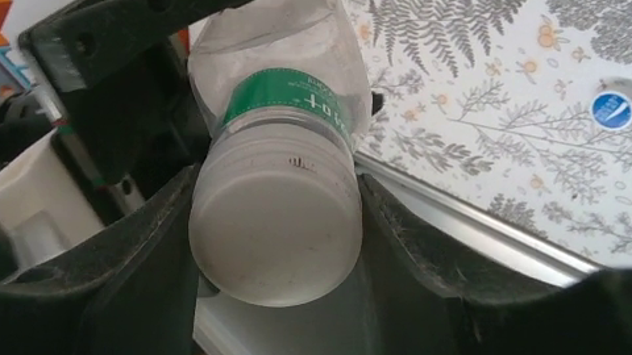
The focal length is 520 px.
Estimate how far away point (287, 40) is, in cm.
20.4
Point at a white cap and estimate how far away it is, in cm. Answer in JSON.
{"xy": [275, 220], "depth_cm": 12.2}
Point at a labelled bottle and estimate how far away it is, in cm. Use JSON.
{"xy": [278, 75], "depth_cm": 18.6}
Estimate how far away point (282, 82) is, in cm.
17.9
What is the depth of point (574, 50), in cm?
37.7
